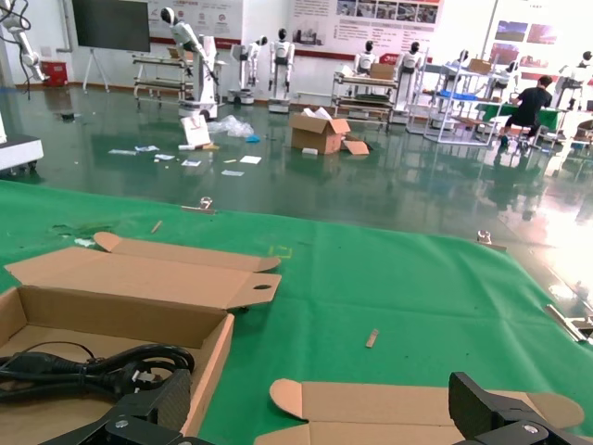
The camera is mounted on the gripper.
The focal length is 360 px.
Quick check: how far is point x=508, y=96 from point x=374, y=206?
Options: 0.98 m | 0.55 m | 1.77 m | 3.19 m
3.19 m
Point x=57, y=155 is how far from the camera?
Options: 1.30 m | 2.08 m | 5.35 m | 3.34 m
3.34 m
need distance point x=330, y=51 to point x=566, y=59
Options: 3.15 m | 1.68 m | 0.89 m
3.15 m
